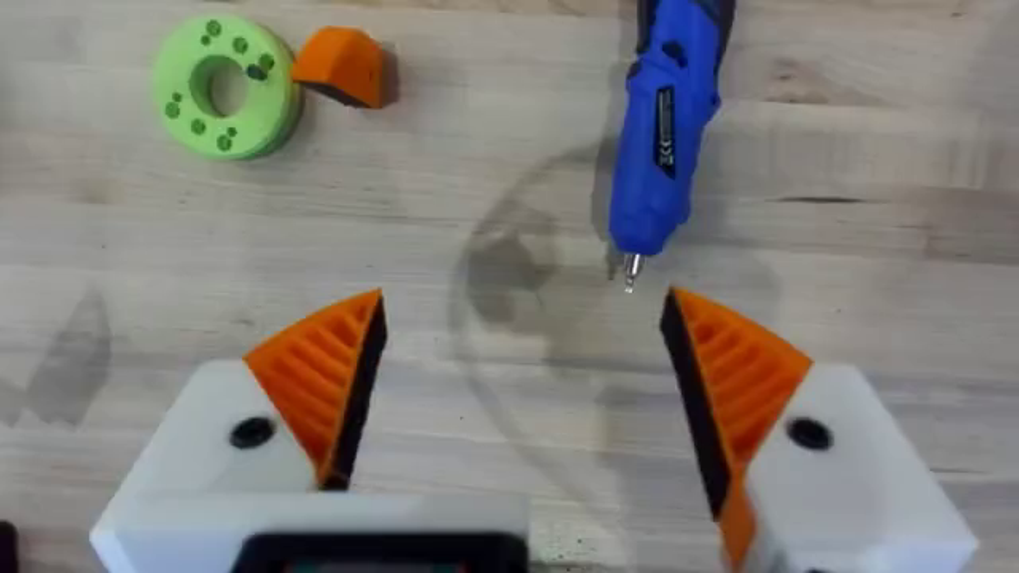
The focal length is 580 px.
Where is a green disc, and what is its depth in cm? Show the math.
Pixel: (214, 42)
Opposite edges: (153, 86), (296, 86)
Size in the image = 296 - 153 = 143 px
True size ≈ 9.0 cm
Distance from the camera = focal length * true size / size in the image = 580 * 9.0 / 143 = 36.5 cm
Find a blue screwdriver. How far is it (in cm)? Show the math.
Pixel: (674, 104)
Opposite edges: (621, 136), (699, 149)
Size in the image = sqrt((699 - 621)^2 + (149 - 136)^2) = 79 px
True size ≈ 4.6 cm
Distance from the camera = focal length * true size / size in the image = 580 * 4.6 / 79 = 33.8 cm
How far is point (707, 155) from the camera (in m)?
0.368
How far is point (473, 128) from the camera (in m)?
0.375
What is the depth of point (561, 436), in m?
0.400
